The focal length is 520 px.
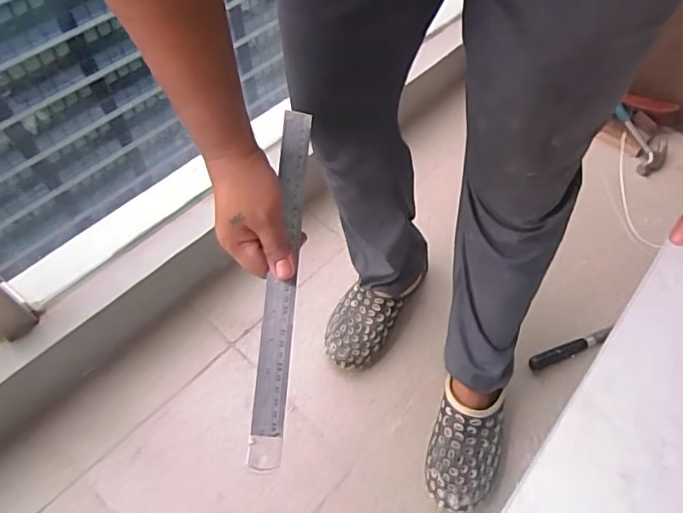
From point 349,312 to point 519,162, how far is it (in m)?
0.48

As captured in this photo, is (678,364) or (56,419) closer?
(678,364)

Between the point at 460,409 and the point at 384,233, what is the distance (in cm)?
29.6

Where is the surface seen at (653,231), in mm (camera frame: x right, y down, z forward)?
(658, -53, 1079)

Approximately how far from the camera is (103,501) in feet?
2.68

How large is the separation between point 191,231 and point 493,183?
61.4 centimetres

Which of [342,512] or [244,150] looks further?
[342,512]

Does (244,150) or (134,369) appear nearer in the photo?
(244,150)

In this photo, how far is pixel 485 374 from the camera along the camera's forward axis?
0.78m

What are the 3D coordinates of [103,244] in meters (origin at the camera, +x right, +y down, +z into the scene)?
(-0.473, -0.024, 1.061)

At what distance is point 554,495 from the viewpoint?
0.43 m

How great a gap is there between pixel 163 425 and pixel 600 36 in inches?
31.98

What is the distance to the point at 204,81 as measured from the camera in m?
0.44

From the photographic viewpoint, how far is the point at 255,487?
820 mm

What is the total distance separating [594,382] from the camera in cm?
48.7

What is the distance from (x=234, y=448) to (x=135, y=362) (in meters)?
0.23

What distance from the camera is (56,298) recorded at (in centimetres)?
88.2

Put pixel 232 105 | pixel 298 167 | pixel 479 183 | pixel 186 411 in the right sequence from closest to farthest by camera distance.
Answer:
pixel 232 105 → pixel 298 167 → pixel 479 183 → pixel 186 411

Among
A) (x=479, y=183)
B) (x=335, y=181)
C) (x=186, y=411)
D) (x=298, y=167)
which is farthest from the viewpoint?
(x=186, y=411)

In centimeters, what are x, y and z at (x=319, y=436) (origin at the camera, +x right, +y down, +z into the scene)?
(-3.6, 29.5, 85.6)

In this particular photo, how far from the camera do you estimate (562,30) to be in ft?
1.45

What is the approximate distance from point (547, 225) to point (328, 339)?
1.464 feet

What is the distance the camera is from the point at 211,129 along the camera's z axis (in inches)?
17.67
